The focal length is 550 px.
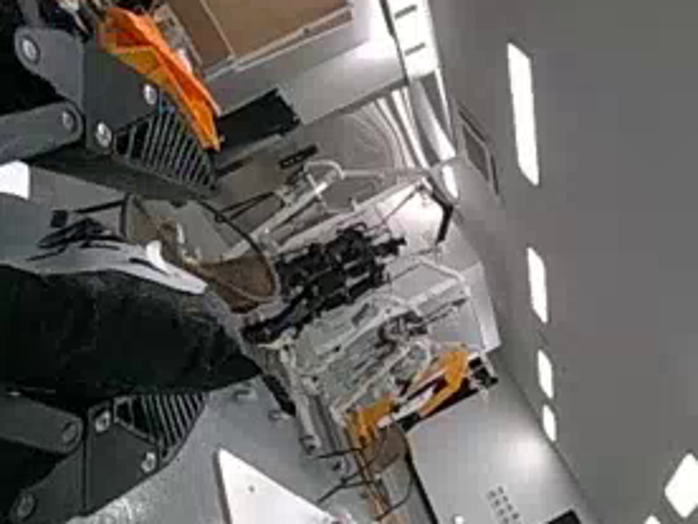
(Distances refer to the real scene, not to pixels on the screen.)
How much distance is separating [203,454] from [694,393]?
10.702ft

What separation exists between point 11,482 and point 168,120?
0.328ft

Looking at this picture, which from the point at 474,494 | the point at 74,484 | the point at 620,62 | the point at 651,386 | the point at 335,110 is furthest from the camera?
the point at 474,494

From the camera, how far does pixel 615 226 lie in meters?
3.668

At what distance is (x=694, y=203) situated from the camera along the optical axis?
2703 mm

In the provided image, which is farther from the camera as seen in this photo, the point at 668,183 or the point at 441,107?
the point at 441,107

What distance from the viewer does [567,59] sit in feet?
10.819

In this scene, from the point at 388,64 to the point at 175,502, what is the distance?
4771 mm

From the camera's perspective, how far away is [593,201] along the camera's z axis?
150.67 inches

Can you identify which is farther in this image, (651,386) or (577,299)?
(577,299)

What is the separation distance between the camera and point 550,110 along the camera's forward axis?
150.97 inches

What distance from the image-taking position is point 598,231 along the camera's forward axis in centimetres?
396.9

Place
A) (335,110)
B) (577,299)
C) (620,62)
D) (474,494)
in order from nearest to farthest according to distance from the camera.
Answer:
(620,62), (577,299), (335,110), (474,494)

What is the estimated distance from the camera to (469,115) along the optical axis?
5.567 metres

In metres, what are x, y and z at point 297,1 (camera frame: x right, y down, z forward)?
(-0.436, -2.254, 4.833)

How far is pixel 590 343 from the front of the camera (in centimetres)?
516.2

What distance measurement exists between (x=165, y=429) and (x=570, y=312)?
5638mm

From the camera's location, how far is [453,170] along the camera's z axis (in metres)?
6.630

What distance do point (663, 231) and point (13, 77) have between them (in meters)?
3.565

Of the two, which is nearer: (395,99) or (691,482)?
(691,482)

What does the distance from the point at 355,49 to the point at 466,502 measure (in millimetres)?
6146

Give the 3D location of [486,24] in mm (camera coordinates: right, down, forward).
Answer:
(1085, -1866, 4247)

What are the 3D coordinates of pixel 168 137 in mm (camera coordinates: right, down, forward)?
(-52, -36, 165)
